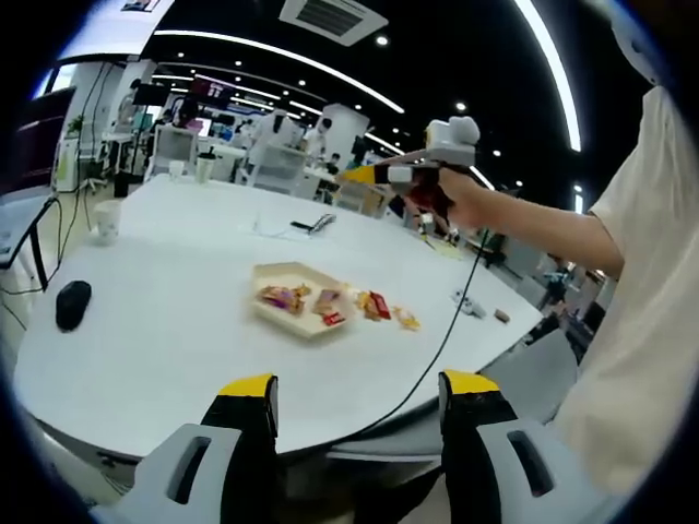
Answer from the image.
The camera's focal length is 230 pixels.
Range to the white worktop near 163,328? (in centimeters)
24.0 cm.

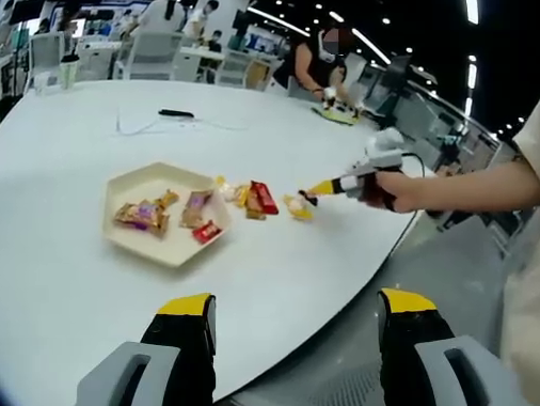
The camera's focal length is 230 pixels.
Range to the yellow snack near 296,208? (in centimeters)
46.3 cm.

